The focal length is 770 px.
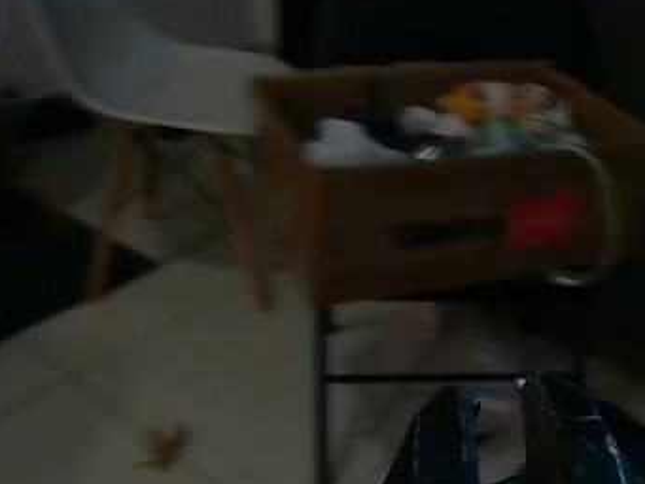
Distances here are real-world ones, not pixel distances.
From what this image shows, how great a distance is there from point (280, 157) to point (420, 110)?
0.605 feet

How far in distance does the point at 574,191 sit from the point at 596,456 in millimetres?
832

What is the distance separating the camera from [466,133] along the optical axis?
903 millimetres

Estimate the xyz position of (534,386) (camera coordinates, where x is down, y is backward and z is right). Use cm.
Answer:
(1.7, -8.9, 2.5)

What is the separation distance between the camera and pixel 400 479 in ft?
0.268

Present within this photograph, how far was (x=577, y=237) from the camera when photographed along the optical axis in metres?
0.894

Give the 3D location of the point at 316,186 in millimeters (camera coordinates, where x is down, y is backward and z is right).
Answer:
(-58, -823, -4)

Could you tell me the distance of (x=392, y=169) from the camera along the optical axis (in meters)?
0.817

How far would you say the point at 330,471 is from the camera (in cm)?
111.9

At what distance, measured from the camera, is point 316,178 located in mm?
821

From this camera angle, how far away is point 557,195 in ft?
2.825

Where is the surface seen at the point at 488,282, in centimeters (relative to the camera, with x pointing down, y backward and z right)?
(4.8, -90.2, 19.9)

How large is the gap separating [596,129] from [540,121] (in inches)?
5.27

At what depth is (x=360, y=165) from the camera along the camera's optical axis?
0.821 meters

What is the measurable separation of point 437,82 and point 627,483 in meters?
1.034

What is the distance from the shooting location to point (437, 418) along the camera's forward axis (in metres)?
0.088
